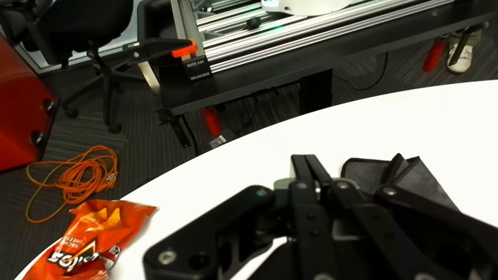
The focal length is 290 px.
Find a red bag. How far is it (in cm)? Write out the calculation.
Location: (90, 241)
Edge pixels: (68, 227), (114, 262)
Span in pixels = sqrt((114 - 68)^2 + (262 - 227)^2) = 58 px
True span ≈ 8.1 cm
Depth = focal length * true span / span in pixels = 290 * 8.1 / 58 = 40.5 cm
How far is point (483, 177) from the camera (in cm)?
38.4
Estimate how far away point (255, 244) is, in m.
0.122
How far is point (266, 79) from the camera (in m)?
0.435
